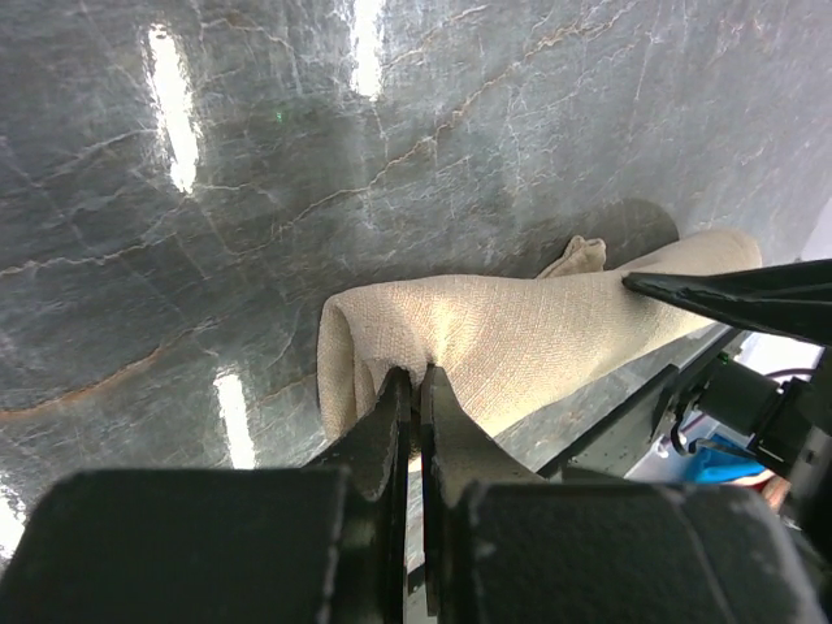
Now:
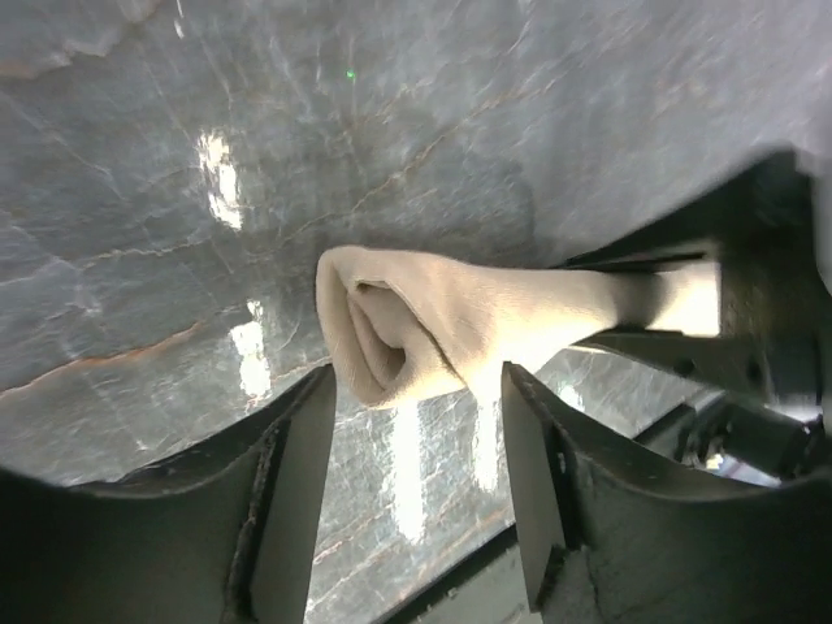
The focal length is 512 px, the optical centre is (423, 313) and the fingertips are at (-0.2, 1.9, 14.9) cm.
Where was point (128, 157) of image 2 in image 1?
[36, 119]
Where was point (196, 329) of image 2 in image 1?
[159, 355]
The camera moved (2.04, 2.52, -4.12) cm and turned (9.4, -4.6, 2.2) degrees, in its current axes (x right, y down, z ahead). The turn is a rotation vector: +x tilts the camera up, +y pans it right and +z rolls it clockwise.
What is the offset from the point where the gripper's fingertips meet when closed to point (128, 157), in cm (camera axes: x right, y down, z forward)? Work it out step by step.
In image 1: (36, 119)
Lens distortion: small
With the camera's turn undone = (36, 119) rotated by (-9.4, 4.6, -2.2) degrees = (107, 230)
Shift in y = 230 - 157 = 73 px
Pixels from centre = 230 - 313 = -83 px
Depth = (focal length × move down - pixels from centre × move ahead) / shift = (512 × 2.52 - (-83) × (-4.12)) / 73 = (1290.24 - 341.96) / 73 = 948.28 / 73 = 13.0 cm
Right of the camera = (x - centre x) × depth / focal length = (128 - 423) × 13.0 / 512 = -7.5 cm
Down from the camera = (y - centre y) × depth / focal length = (157 - 313) × 13.0 / 512 = -4.0 cm
From the fingertips = (right, down, depth) - fingertips = (-7.5, -4.0, 13.0) - (-0.2, 1.9, 14.9) = (-7.3, -5.9, -1.9) cm
Would the fingertips close on that exact spot? no
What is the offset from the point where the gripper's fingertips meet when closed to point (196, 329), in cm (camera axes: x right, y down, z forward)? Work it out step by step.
In image 1: (159, 355)
Lens distortion: small
With the camera's turn undone = (159, 355) rotated by (-9.4, 4.6, -2.2) degrees = (206, 448)
Shift in y = 448 - 329 = 119 px
Pixels from centre = 448 - 313 = 135 px
Depth = (focal length × move down - pixels from centre × move ahead) / shift = (512 × 2.52 - 135 × (-4.12)) / 119 = (1290.24 - (-556.2)) / 119 = 1846.44 / 119 = 15.5 cm
Right of the camera = (x - centre x) × depth / focal length = (196 - 423) × 15.5 / 512 = -6.9 cm
Down from the camera = (y - centre y) × depth / focal length = (329 - 313) × 15.5 / 512 = 0.5 cm
From the fingertips = (right, down, depth) - fingertips = (-6.9, 0.5, 15.5) - (-0.2, 1.9, 14.9) = (-6.7, -1.4, 0.6) cm
Would the fingertips close on that exact spot? no
